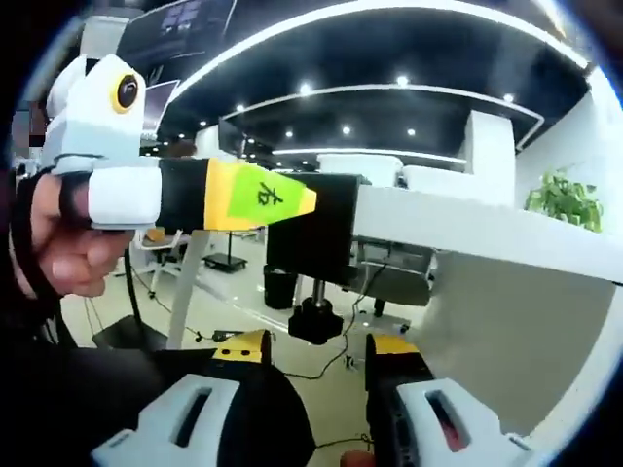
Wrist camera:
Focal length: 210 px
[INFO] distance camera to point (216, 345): 84.2 centimetres
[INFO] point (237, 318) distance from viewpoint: 115.6 centimetres
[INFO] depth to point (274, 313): 131.4 centimetres
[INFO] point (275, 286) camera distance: 137.9 centimetres
